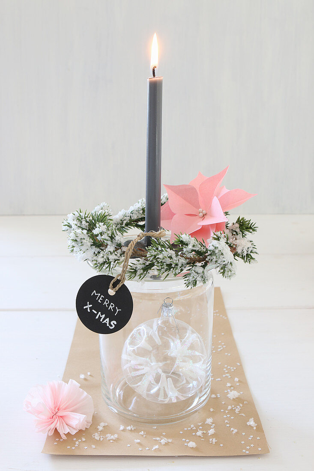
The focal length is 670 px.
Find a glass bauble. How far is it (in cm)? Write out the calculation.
Pixel: (164, 359)
Opposite edges: (134, 329), (195, 392)
Size in pixels = √((195 - 134)² + (392 - 329)²) = 88 px
Physical size ≈ 12.1 cm
Distance = focal length · physical size / size in pixels = 670 · 12.1 / 88 = 92.1 cm
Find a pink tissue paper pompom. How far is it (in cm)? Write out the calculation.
Pixel: (60, 406)
Opposite edges: (24, 401), (92, 413)
Size in pixels = √((92 - 24)² + (413 - 401)²) = 69 px
Physical size ≈ 9.1 cm
Distance = focal length · physical size / size in pixels = 670 · 9.1 / 69 = 88.4 cm
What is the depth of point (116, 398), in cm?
91.3
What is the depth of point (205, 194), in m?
0.880
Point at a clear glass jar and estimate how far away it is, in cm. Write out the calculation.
Pixel: (160, 353)
Opposite edges: (139, 419), (181, 278)
Size in pixels = √((181 - 139)² + (419 - 278)²) = 147 px
Physical size ≈ 20.4 cm
Distance = focal length · physical size / size in pixels = 670 · 20.4 / 147 = 93.0 cm
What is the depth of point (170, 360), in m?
0.935
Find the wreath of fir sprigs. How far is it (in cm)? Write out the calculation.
Pixel: (162, 253)
Opposite edges: (68, 235), (253, 257)
Size in pixels = √((253 - 68)² + (257 - 235)²) = 186 px
Physical size ≈ 23.1 cm
Distance = focal length · physical size / size in pixels = 670 · 23.1 / 186 = 83.2 cm
